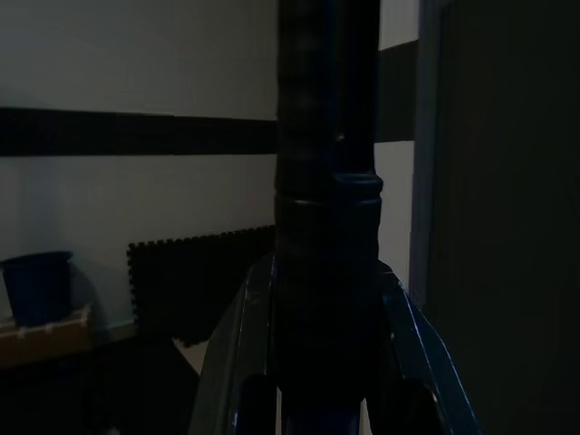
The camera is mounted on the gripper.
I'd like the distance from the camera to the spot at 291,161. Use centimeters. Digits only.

6.4

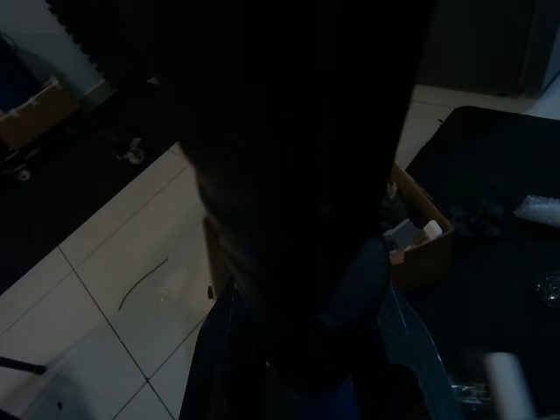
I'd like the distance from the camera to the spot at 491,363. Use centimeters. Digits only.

48.4

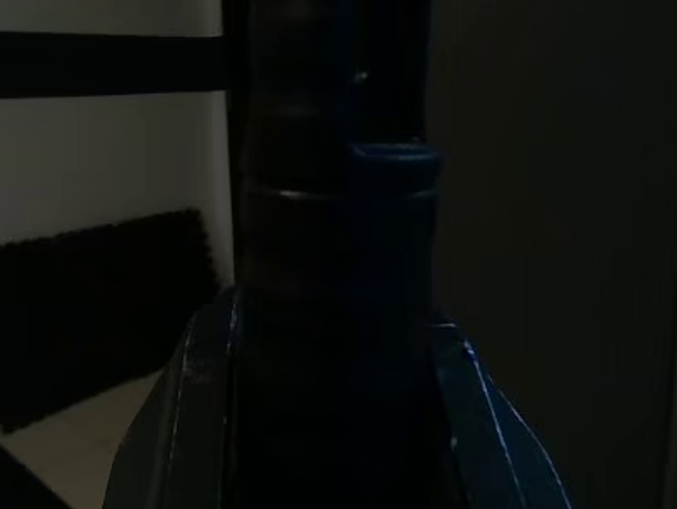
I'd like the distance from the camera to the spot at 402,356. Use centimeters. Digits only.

7.1

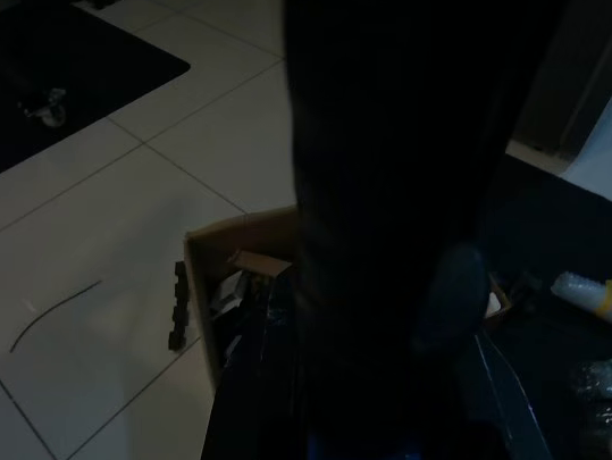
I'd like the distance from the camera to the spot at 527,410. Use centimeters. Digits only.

6.4

